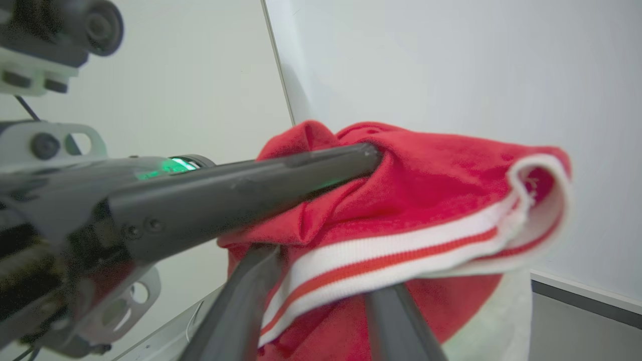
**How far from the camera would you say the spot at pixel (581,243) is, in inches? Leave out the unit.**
20.6

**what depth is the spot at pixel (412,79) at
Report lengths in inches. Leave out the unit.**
26.1

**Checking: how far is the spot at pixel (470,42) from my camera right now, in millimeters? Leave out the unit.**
519

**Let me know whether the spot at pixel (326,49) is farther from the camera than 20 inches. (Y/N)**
Y

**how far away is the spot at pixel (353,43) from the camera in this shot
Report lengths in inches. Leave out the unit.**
27.2

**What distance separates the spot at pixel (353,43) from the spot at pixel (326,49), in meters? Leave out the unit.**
0.079

